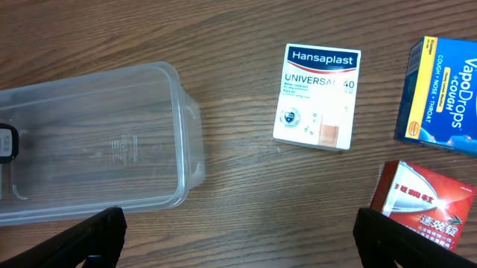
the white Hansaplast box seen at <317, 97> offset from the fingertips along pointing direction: 17.8 centimeters
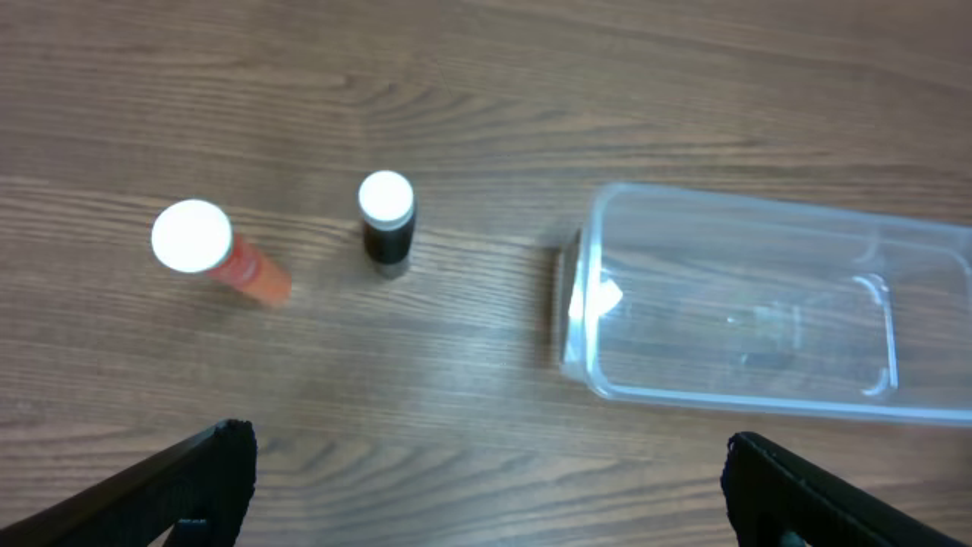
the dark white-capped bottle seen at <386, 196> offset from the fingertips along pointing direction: 18.7 centimeters
